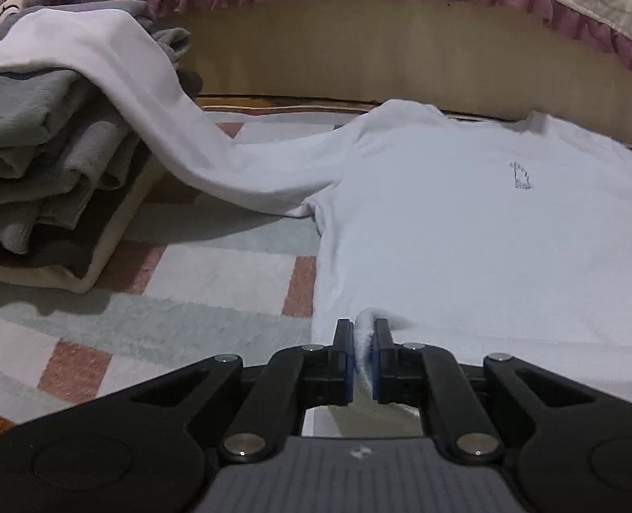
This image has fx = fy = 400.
1. When you look at this photo, can you tell me which of the two, pixel (201, 6) or pixel (172, 107), is positioned farther away from the camera that took it?
pixel (201, 6)
2. Looking at this photo, what's the depth of pixel (520, 490)? (in centimetres) Number only.
4.8
3. Can you tell if pixel (361, 248) is more than 20cm away from the camera? True or false?
True.
4. Would you say pixel (335, 198) sits under 20cm away from the camera? True or false?
False.
5. What depth would a depth sensor at the camera report for pixel (279, 60)? (in centimetres) Number only.
58.1
6. 90cm — is pixel (456, 121) closer than that to the camera? True or false?
True.
